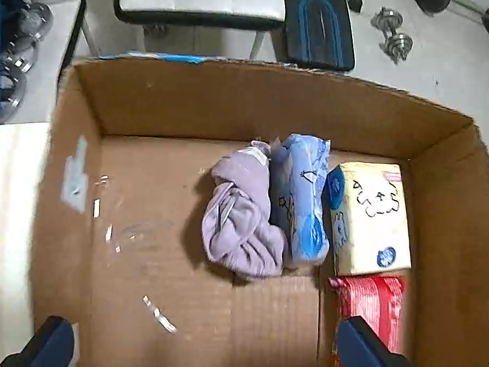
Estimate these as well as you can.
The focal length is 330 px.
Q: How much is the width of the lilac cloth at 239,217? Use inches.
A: 2.1 in
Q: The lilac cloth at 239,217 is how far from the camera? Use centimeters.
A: 24.9 cm
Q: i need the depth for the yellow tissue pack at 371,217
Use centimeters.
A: 25.0 cm
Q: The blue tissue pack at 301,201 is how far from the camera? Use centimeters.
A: 23.6 cm
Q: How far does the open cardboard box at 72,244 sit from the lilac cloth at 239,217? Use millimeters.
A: 125 mm
